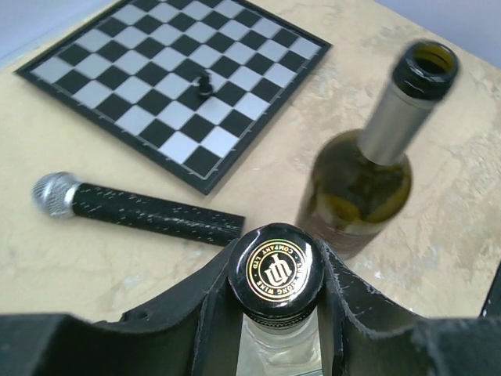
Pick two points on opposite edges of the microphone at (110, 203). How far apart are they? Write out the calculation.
Physical size ≈ 22.3 cm
Edges: (32, 190), (242, 227)
Size in pixels = √((242 − 32)² + (227 − 190)²) = 213 px
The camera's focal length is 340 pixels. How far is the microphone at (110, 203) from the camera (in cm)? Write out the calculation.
Distance from the camera = focal length × physical size ÷ size in pixels = 340 × 22.3 ÷ 213 = 35.6 cm
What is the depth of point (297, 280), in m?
0.096
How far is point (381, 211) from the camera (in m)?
0.224
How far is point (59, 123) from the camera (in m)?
0.437
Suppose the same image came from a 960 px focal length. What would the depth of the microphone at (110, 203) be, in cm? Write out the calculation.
Distance from the camera = focal length × physical size ÷ size in pixels = 960 × 22.3 ÷ 213 = 100.5 cm
